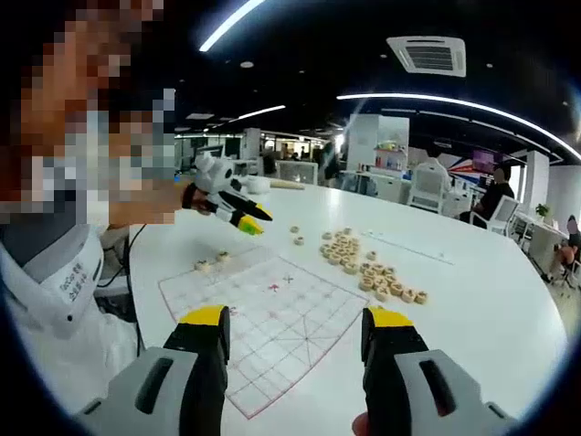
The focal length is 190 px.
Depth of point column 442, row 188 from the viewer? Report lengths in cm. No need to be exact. Maybe 187 centimetres.
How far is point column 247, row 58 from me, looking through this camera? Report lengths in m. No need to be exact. Close to 2.27 metres.
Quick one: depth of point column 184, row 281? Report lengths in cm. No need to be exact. I'd estimate 30 centimetres.
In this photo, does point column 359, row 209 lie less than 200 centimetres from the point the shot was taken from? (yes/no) Yes
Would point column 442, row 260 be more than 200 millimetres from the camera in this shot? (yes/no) Yes
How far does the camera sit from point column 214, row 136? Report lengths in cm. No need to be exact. The camera is 522 centimetres from point column 214, row 136.
